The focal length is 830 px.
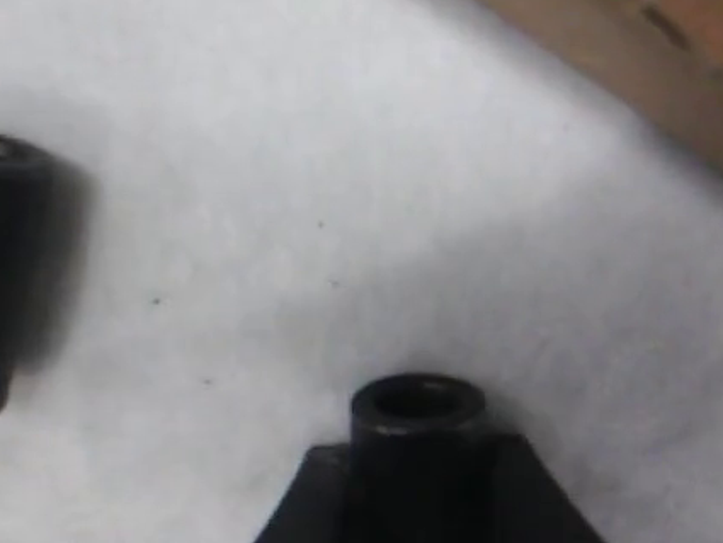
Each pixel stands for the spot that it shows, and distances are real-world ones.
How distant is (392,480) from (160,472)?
37mm

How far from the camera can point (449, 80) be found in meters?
0.103

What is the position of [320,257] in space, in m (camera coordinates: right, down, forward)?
(-0.005, -0.002, 0.110)

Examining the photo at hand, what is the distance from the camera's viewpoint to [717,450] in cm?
11.7

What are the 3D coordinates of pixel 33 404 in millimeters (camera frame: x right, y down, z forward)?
(-44, 18, 117)

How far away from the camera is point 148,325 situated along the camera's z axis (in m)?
0.114

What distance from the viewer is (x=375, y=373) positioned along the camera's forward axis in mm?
115

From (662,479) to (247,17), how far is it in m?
0.085

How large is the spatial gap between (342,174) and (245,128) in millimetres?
13

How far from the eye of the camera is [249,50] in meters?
0.103

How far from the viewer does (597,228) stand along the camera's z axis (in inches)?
4.27

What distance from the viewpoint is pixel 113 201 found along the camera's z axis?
0.357 feet

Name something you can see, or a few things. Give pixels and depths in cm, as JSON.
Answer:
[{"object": "black sleeve", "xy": [419, 530], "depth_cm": 10.1}]

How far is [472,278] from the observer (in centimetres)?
11.1

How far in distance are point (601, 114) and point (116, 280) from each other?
0.066 meters
